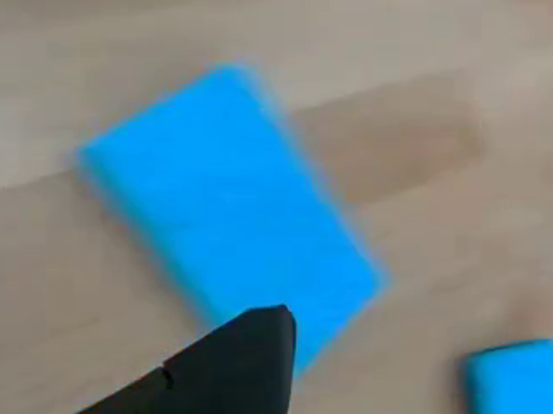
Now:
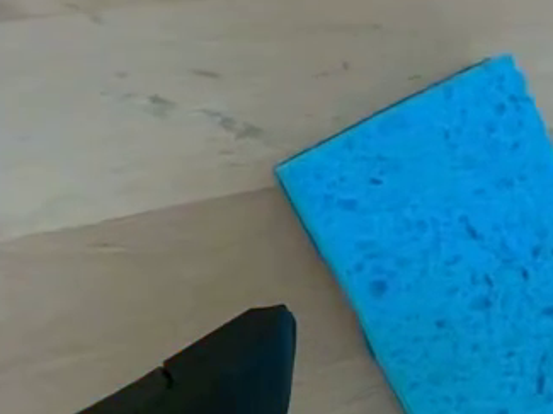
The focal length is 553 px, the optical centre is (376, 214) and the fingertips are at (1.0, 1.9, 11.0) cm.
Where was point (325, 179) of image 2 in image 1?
[126, 153]
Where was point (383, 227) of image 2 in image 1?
[177, 186]
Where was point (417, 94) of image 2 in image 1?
[176, 92]
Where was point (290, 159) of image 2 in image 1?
[88, 143]
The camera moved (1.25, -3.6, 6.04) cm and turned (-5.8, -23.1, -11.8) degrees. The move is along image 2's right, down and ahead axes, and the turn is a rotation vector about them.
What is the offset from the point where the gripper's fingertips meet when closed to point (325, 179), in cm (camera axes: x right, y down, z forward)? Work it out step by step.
Same point in image 1: (126, 153)
Lens distortion: small
Without the rotation = (126, 153) rotated by (5.8, 23.1, 11.8) degrees = (382, 78)
Disparity in y = 78 - 179 = -101 px
Pixels from centre = 78 - 214 = -136 px
Depth = (focal length · move down - pixels from centre · move ahead) / disparity = (553 · (-3.6) - (-136) · 6.04) / (-101) = (-1990.8 - (-821.44)) / (-101) = -1169.36 / (-101) = 11.6 cm
Right of the camera = (x - centre x) · depth / focal length = (325 - 376) · 11.6 / 553 = -1.1 cm
Down from the camera = (y - centre y) · depth / focal length = (179 - 214) · 11.6 / 553 = -0.7 cm
From the fingertips = (right, down, depth) - fingertips = (-1.1, -0.7, 11.6) - (1.0, 1.9, 11.0) = (-2.1, -2.6, 0.6) cm
Between the fingers? no
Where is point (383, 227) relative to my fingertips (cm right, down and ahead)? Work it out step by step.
Same point in image 1: (177, 186)
Lens distortion: small
Without the rotation = (177, 186) rotated by (5.8, 23.1, 11.8) degrees = (421, 116)
Disparity in y = 116 - 227 = -111 px
Pixels from centre = 116 - 214 = -98 px
Depth = (focal length · move down - pixels from centre · move ahead) / disparity = (553 · (-3.6) - (-98) · 6.04) / (-111) = (-1990.8 - (-591.92)) / (-111) = -1398.88 / (-111) = 12.6 cm
Right of the camera = (x - centre x) · depth / focal length = (383 - 376) · 12.6 / 553 = 0.2 cm
Down from the camera = (y - centre y) · depth / focal length = (227 - 214) · 12.6 / 553 = 0.3 cm
From the fingertips = (right, down, depth) - fingertips = (0.2, 0.3, 12.6) - (1.0, 1.9, 11.0) = (-0.8, -1.6, 1.6) cm
Between the fingers? no
